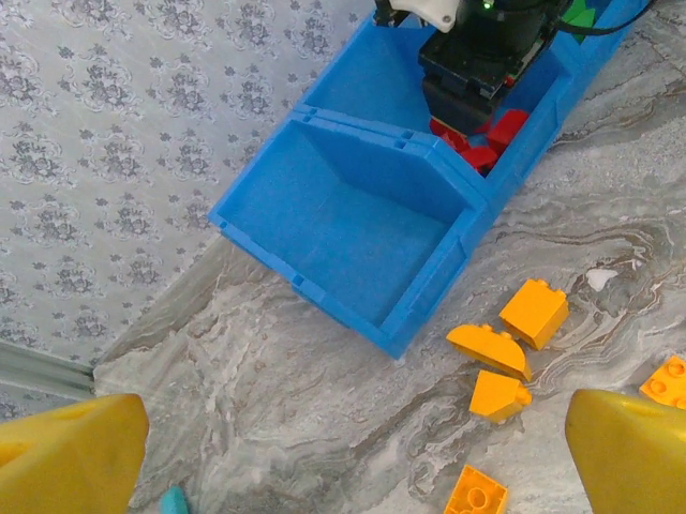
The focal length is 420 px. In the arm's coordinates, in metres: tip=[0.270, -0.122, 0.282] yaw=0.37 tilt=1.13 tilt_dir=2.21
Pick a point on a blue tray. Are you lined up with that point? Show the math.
Blue tray: at (356, 203)
Where the gripper would land if lowered straight down: (546, 506)
Error right in the picture: about -0.134 m
Error up in the picture: about 0.316 m
Picture right, in the arm's axes = (cos(yaw), sin(yaw)) = (cos(0.37), sin(0.37)) = (0.932, 0.362)
Picture up, in the arm's axes = (-sin(yaw), cos(yaw)) = (-0.362, 0.932)
Move = error right * picture right + error up * picture up = -0.134 * (0.932, 0.362) + 0.316 * (-0.362, 0.932) = (-0.239, 0.246) m
Goal = tip + move = (0.270, -0.122) + (-0.239, 0.246) = (0.031, 0.124) m
Length of the move = sqrt((-0.239)^2 + 0.246^2) = 0.343 m
Lined up (within 0.02 m)? 0.343 >= 0.02, so no
